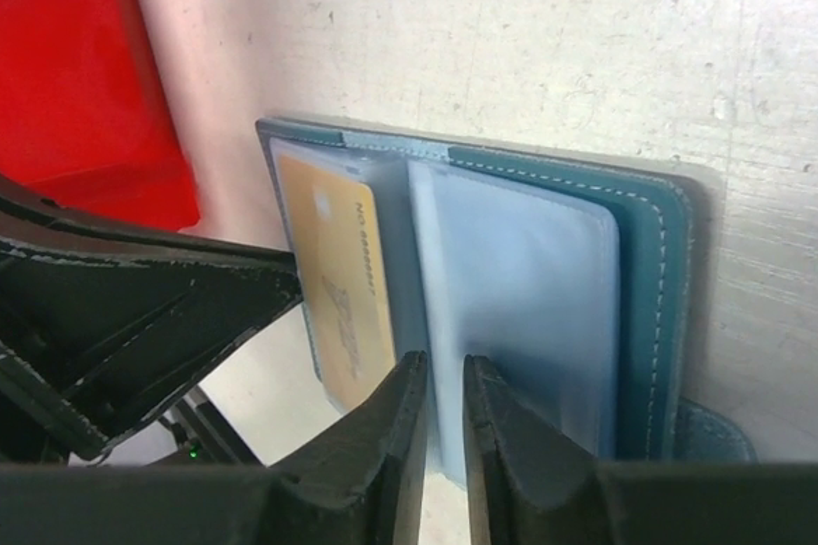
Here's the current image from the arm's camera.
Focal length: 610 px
### my fingertips and the gold card, less than 33 mm apart?
no

### Looking down the gripper's axis, how far ahead of the tips is the red tray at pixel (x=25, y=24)? [mm] Reply in plain English.
156 mm or so.

### Does the red tray appear on the left or right relative to the tool tip? Reply in plain English.
Left, judging by the image.

